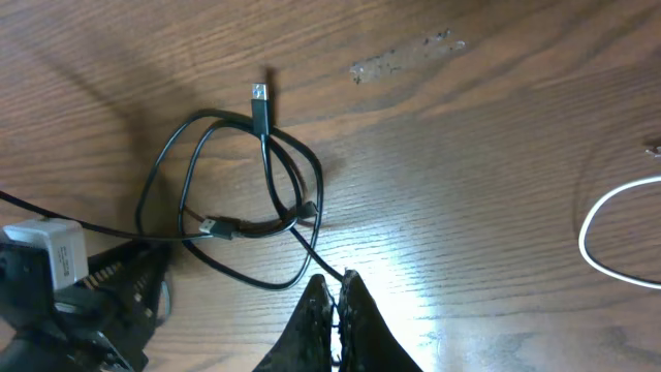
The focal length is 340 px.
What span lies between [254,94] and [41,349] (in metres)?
0.227

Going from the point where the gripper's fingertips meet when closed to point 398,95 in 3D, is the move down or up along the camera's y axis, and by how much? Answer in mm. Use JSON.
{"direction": "up", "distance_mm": 101}

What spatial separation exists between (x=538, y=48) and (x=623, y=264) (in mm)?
162

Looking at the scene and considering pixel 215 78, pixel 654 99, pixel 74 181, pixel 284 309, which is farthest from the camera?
pixel 74 181

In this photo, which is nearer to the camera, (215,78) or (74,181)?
(215,78)

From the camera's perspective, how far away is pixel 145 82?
298 mm

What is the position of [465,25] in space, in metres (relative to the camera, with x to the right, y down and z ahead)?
(0.095, -0.110, 0.230)

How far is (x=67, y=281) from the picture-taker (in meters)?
0.218

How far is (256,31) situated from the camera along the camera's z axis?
0.870ft

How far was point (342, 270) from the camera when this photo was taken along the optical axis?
28.6 cm

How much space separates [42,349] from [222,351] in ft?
0.508

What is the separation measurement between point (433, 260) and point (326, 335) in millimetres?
219

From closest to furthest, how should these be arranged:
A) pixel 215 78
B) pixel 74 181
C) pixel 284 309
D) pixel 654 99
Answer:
pixel 654 99 → pixel 215 78 → pixel 284 309 → pixel 74 181

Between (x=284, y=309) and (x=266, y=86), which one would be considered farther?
(x=284, y=309)

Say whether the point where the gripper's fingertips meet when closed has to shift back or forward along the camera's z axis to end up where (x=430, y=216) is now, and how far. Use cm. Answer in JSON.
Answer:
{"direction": "forward", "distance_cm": 16.5}

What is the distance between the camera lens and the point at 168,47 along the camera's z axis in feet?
0.937

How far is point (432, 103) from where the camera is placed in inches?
9.61

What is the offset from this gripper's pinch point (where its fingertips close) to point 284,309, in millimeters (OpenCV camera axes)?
(-39, 80, 212)

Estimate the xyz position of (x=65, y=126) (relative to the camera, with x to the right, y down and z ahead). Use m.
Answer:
(-0.259, -0.057, 0.328)

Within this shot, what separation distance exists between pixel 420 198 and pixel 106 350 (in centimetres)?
25.5

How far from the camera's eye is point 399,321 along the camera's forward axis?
28.2 centimetres

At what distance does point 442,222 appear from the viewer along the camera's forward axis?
258 millimetres

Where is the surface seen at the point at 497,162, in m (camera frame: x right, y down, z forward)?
(0.123, -0.016, 0.241)

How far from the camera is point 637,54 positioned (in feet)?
0.688

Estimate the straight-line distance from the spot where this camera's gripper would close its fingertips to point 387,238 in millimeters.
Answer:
183

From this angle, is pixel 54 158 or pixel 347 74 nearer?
pixel 347 74

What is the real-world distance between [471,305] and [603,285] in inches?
3.59
